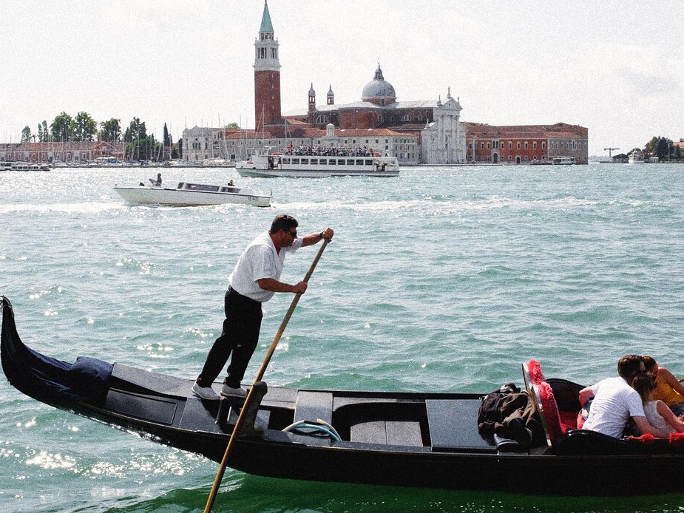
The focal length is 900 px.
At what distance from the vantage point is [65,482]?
5.79 metres

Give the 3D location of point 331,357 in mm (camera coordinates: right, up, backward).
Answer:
(-104, -1020, -9109)

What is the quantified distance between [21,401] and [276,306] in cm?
533

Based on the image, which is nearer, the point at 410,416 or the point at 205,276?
the point at 410,416

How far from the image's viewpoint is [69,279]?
14.5m

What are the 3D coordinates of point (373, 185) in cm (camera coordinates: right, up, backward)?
(203, 454, -5709)

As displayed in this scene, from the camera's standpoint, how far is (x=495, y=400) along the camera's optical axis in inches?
208

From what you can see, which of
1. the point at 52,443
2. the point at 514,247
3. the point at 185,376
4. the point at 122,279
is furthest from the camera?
the point at 514,247

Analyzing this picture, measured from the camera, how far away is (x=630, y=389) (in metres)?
4.91

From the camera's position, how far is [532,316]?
11076 millimetres

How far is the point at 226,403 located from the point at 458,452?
139cm

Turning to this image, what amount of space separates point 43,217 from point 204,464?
972 inches

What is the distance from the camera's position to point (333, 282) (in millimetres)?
14084

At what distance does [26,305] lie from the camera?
12.0m

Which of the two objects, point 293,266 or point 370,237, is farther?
point 370,237

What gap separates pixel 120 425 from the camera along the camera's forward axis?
519cm

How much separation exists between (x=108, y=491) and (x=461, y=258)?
12.3 metres

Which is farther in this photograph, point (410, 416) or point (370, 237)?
point (370, 237)

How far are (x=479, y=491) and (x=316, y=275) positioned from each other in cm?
994

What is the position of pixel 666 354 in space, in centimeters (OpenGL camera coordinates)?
(323, -97, -890)

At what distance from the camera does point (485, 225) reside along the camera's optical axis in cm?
2516

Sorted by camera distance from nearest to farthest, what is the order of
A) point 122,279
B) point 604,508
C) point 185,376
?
point 604,508 → point 185,376 → point 122,279

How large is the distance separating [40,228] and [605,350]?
62.5 feet
